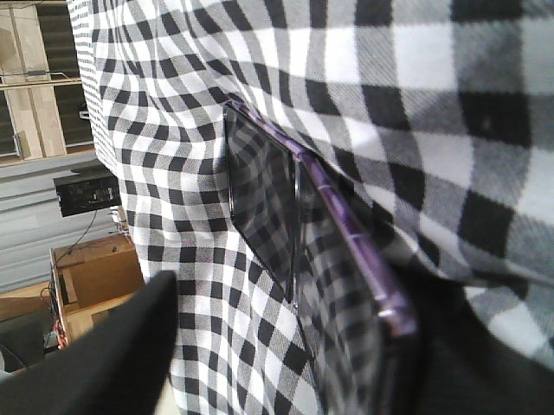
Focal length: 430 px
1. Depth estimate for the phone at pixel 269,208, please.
About 0.181m.
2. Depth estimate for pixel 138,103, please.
About 0.276m.
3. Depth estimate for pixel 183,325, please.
About 0.264m.
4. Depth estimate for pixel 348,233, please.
About 0.109m.
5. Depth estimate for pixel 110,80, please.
About 0.290m.
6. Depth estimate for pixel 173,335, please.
About 0.115m.
